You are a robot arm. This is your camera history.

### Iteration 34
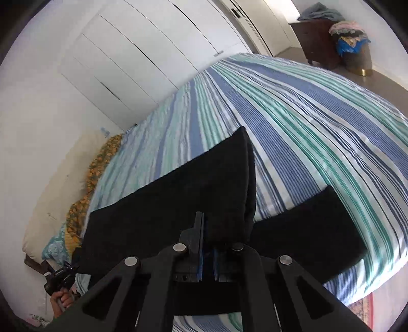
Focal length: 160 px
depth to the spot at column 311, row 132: 26.3 centimeters
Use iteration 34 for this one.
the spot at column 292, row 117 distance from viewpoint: 31.7 centimeters

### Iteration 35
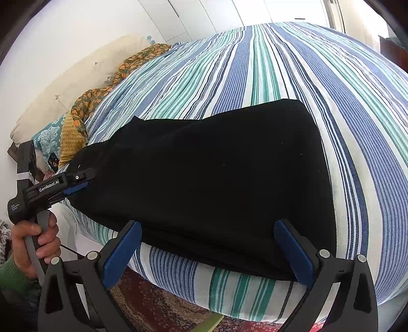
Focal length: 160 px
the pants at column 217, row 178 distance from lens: 14.7 centimeters
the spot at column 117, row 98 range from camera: 67.2 centimeters
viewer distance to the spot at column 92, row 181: 24.8 centimeters
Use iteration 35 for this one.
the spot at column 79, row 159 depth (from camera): 36.3 centimeters
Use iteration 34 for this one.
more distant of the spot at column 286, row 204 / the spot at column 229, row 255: The spot at column 286, row 204

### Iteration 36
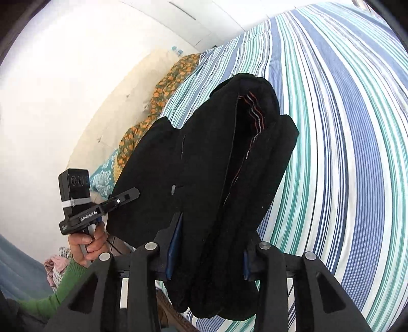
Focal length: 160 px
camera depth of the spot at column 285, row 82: 34.5 centimeters
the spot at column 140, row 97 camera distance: 111.4 centimeters
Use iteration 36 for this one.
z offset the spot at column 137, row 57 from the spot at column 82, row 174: 97.1 centimeters
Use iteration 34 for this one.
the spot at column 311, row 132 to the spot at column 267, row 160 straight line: 11.8 centimeters
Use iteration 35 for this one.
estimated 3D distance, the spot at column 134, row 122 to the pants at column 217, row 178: 27.3 centimeters
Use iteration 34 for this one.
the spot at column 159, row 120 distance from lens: 110.5 centimeters
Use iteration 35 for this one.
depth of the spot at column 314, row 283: 4.2 centimeters
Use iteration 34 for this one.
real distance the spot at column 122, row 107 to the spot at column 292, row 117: 251.8 centimeters
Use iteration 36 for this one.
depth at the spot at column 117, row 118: 102.5 centimeters
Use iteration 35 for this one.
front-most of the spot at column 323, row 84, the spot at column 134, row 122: The spot at column 323, row 84
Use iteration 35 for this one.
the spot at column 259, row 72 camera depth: 29.2 centimeters
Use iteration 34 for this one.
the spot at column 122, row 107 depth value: 208.3 centimeters
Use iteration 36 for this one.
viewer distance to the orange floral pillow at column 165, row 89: 104.7 centimeters
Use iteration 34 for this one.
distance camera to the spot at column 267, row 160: 30.9 centimeters
